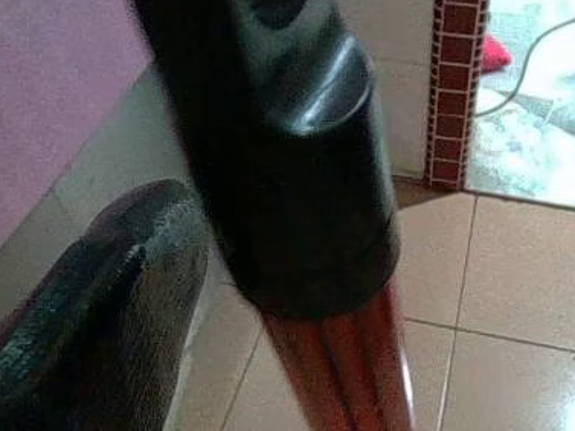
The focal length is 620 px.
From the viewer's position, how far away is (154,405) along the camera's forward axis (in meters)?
0.084

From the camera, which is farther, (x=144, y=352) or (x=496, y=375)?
(x=496, y=375)

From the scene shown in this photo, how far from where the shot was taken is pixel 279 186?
0.070 m

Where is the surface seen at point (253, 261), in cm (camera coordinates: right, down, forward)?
(-0.4, 0.6, 8.1)

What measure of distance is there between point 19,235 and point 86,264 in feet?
1.627

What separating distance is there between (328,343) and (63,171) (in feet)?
1.649

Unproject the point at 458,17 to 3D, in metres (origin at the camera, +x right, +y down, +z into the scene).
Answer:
(0.239, -0.278, 0.840)

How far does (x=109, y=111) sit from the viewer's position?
1.979 feet

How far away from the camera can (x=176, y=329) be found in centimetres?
8.8

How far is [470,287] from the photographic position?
95.2cm

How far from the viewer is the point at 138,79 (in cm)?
65.3

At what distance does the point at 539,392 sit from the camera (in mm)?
836

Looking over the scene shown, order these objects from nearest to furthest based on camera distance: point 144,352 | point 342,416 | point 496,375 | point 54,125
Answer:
point 144,352, point 342,416, point 54,125, point 496,375

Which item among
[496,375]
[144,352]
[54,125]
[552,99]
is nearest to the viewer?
[144,352]

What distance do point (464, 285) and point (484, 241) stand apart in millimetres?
95

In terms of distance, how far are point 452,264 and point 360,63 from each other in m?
0.952

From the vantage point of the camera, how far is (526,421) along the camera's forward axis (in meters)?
0.816

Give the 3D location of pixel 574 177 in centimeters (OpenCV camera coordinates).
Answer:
(52.0, -6.9, 107.7)

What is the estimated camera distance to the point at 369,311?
9.0cm

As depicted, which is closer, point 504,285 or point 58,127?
point 58,127

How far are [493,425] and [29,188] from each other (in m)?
0.639

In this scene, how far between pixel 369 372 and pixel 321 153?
0.048 m

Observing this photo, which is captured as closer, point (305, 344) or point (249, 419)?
point (305, 344)
